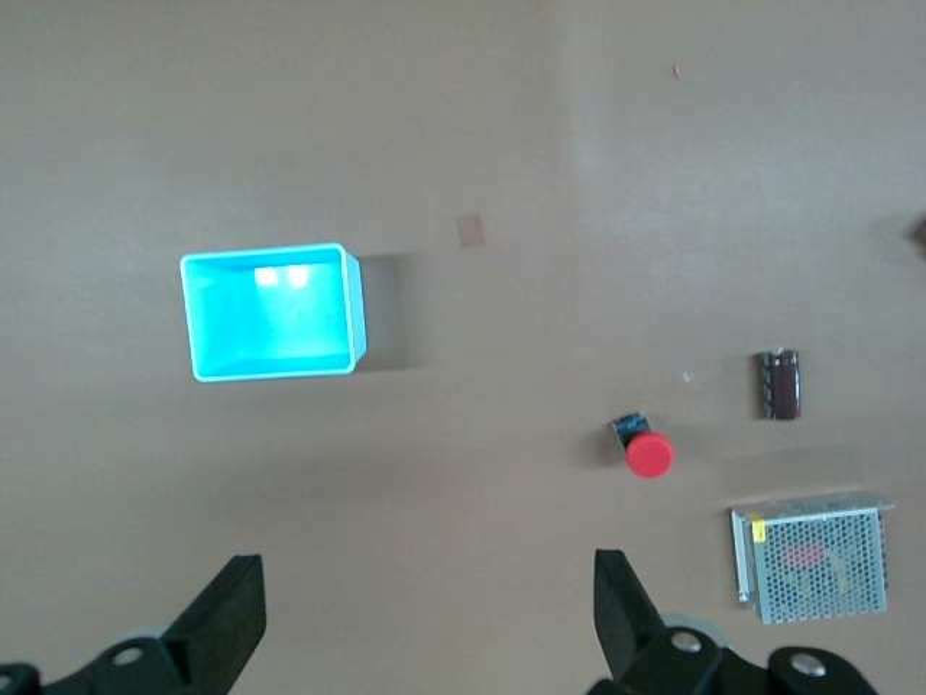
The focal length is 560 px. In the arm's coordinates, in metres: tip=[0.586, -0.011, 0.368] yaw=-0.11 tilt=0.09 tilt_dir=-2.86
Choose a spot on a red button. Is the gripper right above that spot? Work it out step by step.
Red button: pixel (651, 455)
Spot straight below the gripper: (489, 370)
Gap right in the image ≈ 0.137 m
Gap up in the image ≈ -0.061 m
Image right, in the arm's axes = (cos(yaw), sin(yaw)) = (cos(-0.11), sin(-0.11)) = (0.994, -0.110)
Image up, in the arm's axes = (-sin(yaw), cos(yaw)) = (0.110, 0.994)
Move = gap right · image right + gap up · image up = 0.137 · (0.994, -0.110) + (-0.061) · (0.110, 0.994) = (0.129, -0.076) m
Target = tip + move = (0.586, -0.011) + (0.129, -0.076) = (0.715, -0.087) m
Length of the move = √(0.129² + (-0.076)²) = 0.150 m
Lined up (within 0.02 m)? 0.150 ≥ 0.02, so no
